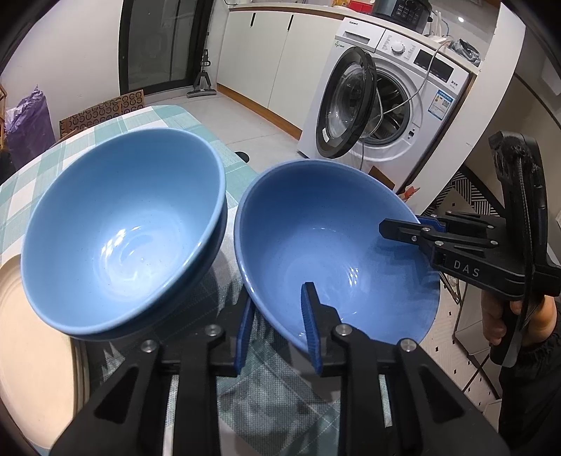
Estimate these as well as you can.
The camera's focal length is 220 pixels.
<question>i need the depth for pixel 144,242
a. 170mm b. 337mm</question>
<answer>a</answer>
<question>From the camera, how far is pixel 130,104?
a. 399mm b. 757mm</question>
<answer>b</answer>
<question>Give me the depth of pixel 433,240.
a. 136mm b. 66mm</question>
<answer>a</answer>
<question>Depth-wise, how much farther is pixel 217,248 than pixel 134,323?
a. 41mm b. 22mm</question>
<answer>a</answer>
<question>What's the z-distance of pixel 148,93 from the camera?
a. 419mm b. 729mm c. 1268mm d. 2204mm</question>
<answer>c</answer>
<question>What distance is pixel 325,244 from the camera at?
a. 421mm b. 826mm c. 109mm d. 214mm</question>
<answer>d</answer>
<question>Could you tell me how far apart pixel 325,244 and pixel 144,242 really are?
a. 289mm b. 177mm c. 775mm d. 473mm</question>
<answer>b</answer>
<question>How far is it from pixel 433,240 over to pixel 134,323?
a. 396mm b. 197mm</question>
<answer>b</answer>
